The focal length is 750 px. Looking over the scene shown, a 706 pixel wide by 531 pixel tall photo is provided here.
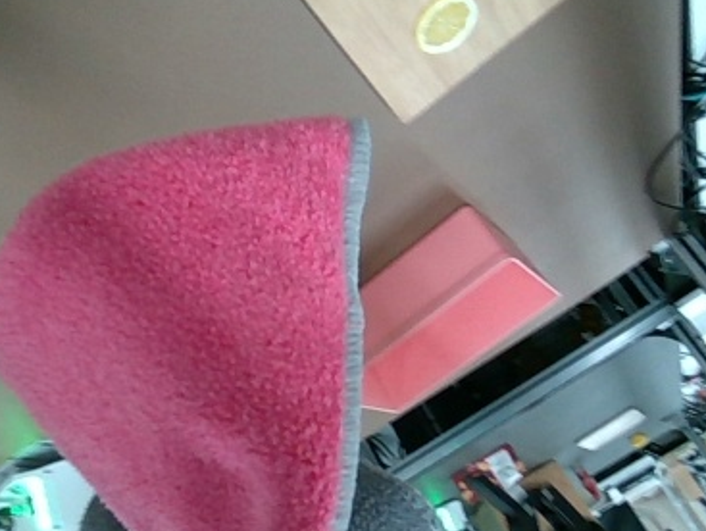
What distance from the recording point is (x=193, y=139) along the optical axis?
0.601 feet

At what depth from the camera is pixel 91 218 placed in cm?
17.6

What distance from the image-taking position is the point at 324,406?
15.1 centimetres

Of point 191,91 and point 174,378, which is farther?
point 191,91

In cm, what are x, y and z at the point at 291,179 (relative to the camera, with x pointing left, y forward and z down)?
(1.4, 16.9, -1.9)

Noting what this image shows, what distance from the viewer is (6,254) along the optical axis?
0.595 ft

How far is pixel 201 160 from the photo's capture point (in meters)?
0.175

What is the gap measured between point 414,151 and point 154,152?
655mm

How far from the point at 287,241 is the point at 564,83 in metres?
0.755

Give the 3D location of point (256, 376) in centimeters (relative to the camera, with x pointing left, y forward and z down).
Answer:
(2.1, 15.7, 2.4)

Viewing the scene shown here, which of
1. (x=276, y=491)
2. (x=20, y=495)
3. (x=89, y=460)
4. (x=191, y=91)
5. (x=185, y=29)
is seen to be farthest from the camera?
(x=20, y=495)

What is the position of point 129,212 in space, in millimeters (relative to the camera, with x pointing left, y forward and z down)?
(53, 175, -12)

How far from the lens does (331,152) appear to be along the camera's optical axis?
0.561 ft

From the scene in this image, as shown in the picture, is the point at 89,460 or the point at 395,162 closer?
the point at 89,460

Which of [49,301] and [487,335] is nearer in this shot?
[49,301]

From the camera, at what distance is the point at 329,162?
17.0 centimetres

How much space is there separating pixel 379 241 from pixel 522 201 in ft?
0.735

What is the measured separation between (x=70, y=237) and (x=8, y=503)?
890mm

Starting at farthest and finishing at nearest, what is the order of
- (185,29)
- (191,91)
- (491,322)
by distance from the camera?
(491,322) → (191,91) → (185,29)

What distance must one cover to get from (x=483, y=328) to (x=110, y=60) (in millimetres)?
704

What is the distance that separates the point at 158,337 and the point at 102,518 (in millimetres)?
54

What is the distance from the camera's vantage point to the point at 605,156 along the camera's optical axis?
1.037m

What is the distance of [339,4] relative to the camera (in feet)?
1.976
